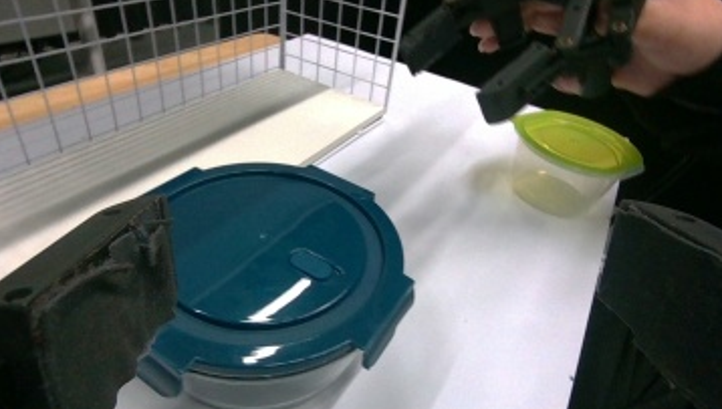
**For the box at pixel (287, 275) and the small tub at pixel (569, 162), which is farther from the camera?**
I think the small tub.

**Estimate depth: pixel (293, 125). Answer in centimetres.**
The camera is 43.4 cm from pixel (293, 125).

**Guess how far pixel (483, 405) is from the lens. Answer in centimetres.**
It's 24.2 cm away.

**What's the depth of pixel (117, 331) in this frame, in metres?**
Roughly 0.071 m from the viewpoint.

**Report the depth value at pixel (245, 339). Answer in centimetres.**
It's about 17.8 cm away.

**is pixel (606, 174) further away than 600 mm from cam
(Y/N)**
N

